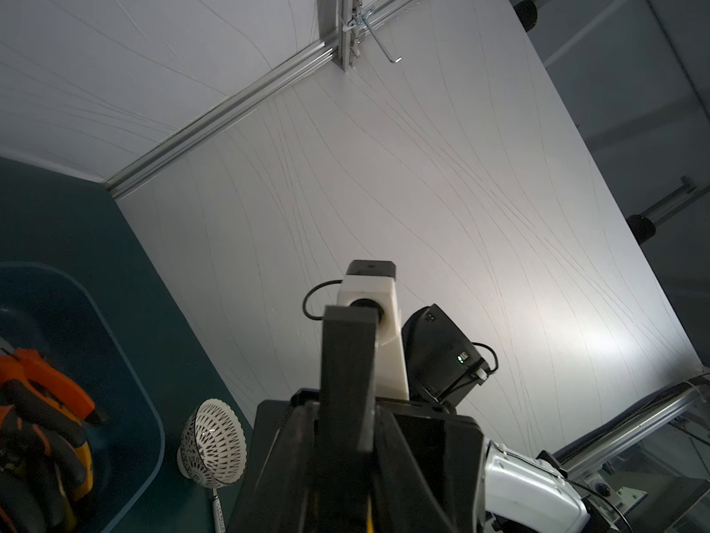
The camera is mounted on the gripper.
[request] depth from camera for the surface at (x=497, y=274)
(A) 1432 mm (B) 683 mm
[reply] B
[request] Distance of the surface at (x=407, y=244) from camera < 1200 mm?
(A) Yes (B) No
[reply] A
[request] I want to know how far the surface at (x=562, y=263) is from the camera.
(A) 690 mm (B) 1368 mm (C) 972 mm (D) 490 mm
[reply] A
